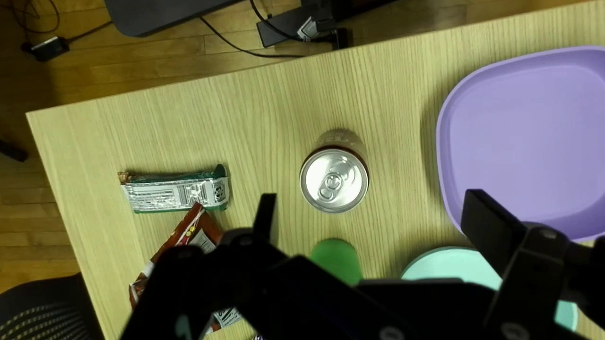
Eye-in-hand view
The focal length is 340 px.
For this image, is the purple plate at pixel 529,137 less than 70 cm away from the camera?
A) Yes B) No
A) Yes
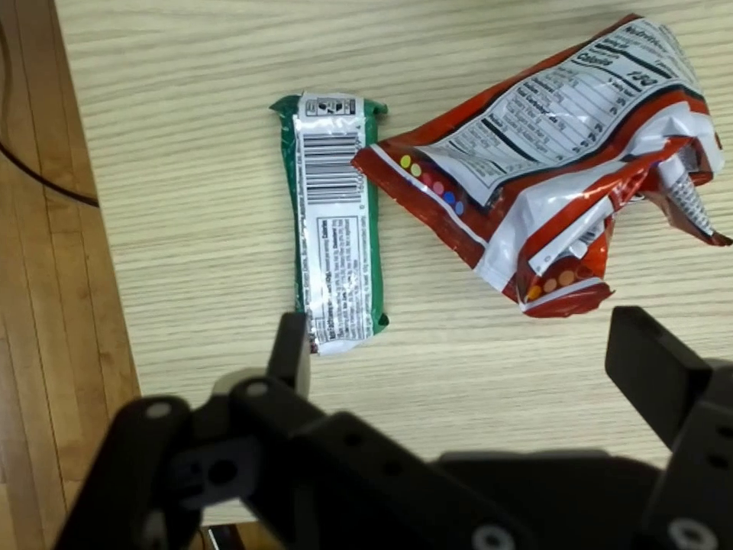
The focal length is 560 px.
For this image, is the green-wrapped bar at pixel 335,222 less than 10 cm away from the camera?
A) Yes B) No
B) No
